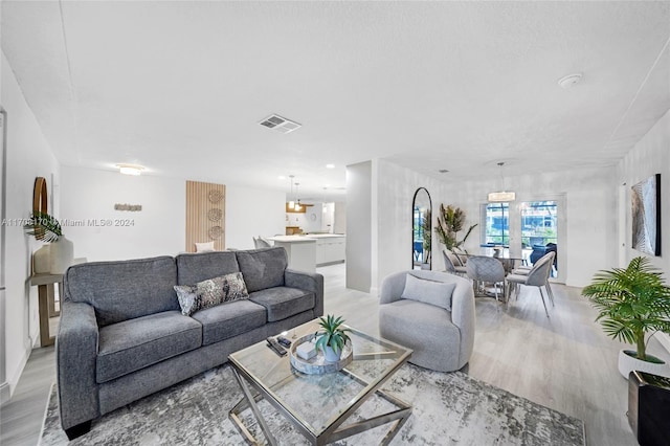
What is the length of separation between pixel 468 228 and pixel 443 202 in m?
0.94

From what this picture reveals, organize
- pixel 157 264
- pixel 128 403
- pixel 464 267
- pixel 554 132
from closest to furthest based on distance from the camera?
pixel 128 403, pixel 157 264, pixel 554 132, pixel 464 267

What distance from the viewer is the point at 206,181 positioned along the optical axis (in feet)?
23.7

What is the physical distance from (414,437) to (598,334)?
117 inches

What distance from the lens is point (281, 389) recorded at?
4.70 feet

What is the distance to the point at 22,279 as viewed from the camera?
91.0 inches

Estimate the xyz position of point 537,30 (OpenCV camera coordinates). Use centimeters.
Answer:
(118, -112, 152)

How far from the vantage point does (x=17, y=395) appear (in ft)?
6.28

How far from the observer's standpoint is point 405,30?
1.53 metres

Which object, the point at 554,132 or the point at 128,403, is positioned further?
the point at 554,132

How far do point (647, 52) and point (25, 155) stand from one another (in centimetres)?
504

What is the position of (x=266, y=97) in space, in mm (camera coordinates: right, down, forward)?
(-622, -1135, 2354)

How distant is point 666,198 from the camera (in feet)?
8.55

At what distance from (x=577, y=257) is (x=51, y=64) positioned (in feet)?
26.5

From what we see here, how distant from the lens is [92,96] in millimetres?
2348

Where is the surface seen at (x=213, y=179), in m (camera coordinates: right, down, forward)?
(-3.23, -1.15, 6.88)

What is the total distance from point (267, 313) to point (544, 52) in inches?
117

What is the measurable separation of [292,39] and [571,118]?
304 centimetres

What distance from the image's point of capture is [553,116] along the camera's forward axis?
274 cm

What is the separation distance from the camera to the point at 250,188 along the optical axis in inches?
332

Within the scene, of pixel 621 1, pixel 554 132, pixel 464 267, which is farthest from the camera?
pixel 464 267

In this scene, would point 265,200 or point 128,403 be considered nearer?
point 128,403

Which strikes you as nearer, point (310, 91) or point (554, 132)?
point (310, 91)
